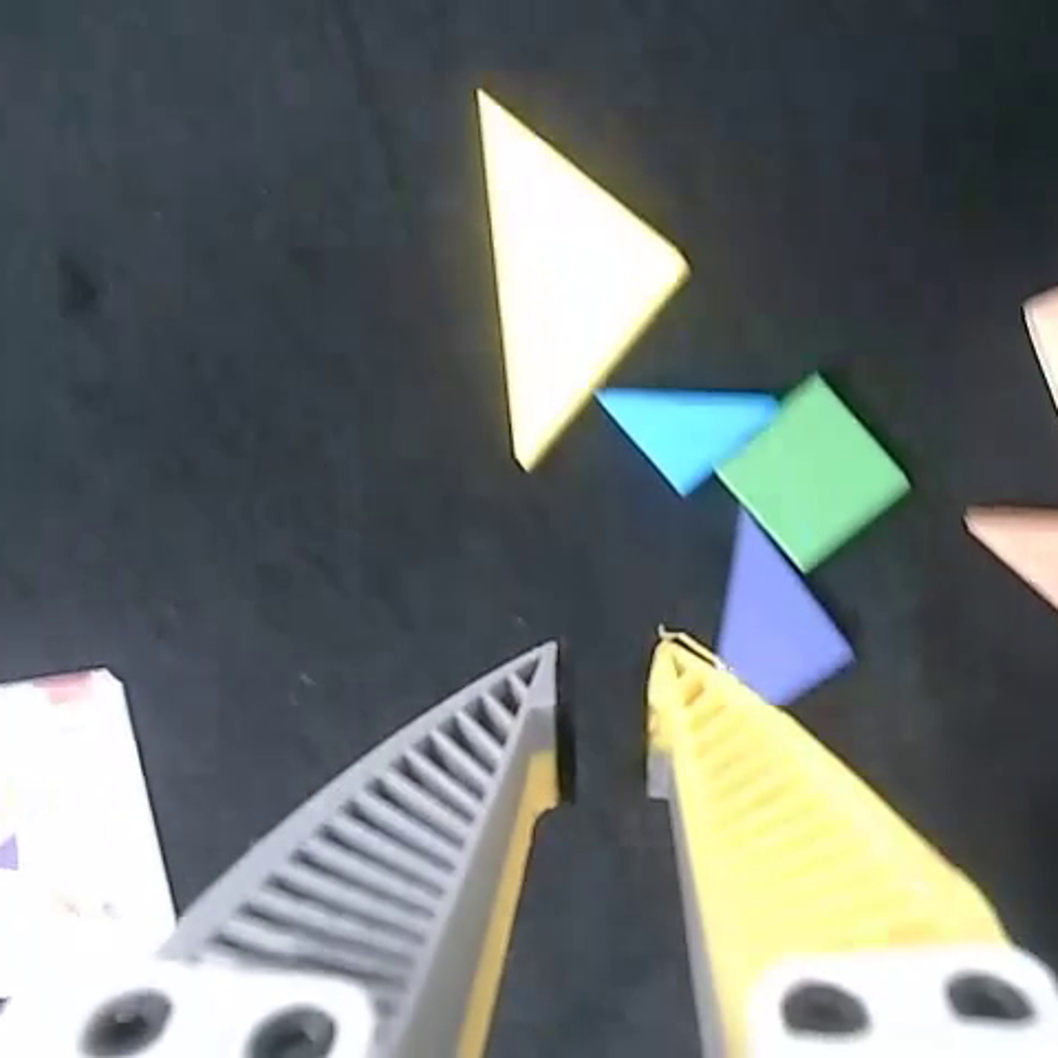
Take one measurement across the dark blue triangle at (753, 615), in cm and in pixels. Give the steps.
Actual size ≈ 2.9 cm
Endpoints: (716, 643), (804, 579)
Size in pixels = √((804 − 716)² + (643 − 579)²) = 109 px
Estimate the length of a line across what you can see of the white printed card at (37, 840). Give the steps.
Actual size ≈ 8.4 cm
Endpoints: (13, 685), (53, 942)
Size in pixels = √((53 − 13)² + (942 − 685)²) = 260 px
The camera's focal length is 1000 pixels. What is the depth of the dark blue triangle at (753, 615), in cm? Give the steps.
Depth = focal length × actual size / size in pixels = 1000 × 2.9 / 109 = 26.6 cm
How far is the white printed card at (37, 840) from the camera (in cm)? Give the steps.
Depth = focal length × actual size / size in pixels = 1000 × 8.4 / 260 = 32.3 cm
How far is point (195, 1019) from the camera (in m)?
0.069
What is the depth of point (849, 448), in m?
0.251
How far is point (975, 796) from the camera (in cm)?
26.6
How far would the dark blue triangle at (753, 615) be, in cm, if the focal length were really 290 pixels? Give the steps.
Depth = focal length × actual size / size in pixels = 290 × 2.9 / 109 = 7.7 cm
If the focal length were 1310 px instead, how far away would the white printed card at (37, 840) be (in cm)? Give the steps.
Depth = focal length × actual size / size in pixels = 1310 × 8.4 / 260 = 42.3 cm
